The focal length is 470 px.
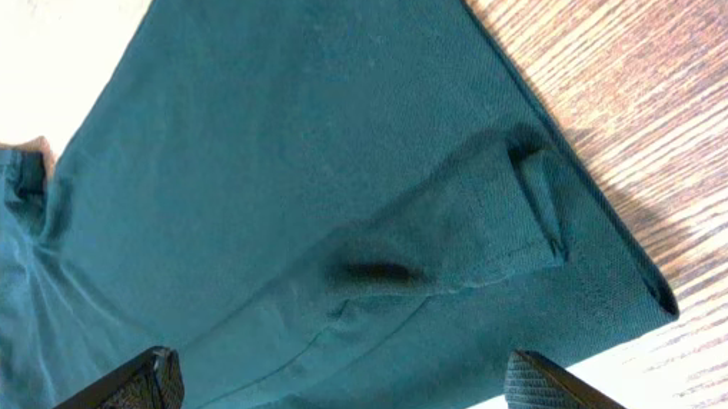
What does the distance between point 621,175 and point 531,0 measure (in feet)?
0.246

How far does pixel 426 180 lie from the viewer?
216mm

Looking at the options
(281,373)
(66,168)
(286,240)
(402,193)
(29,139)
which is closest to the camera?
(402,193)

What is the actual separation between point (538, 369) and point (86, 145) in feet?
1.226

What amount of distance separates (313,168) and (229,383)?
0.171m

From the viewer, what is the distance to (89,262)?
38.2cm

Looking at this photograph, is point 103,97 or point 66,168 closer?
point 103,97

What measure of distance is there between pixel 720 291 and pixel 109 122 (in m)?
0.365

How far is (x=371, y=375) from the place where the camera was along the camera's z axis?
25.2 cm

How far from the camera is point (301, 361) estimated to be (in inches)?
10.91

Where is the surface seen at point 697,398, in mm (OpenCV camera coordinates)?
(124, 72, 177)

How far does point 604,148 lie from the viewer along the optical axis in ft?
0.583

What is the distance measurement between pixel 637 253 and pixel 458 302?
7.6 centimetres

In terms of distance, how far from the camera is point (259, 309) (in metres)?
0.287

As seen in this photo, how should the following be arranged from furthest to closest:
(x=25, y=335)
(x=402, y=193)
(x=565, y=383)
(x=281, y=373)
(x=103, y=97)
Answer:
(x=25, y=335), (x=103, y=97), (x=281, y=373), (x=402, y=193), (x=565, y=383)

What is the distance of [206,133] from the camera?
0.930 ft

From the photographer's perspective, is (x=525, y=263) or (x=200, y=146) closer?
(x=525, y=263)

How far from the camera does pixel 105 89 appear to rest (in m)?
0.327

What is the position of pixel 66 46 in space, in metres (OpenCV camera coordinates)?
(-0.231, -0.123, 0.346)

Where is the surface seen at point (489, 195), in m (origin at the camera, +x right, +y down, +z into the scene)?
(0.054, -0.004, 0.202)

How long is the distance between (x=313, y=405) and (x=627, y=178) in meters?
0.209

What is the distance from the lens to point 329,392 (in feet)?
0.886
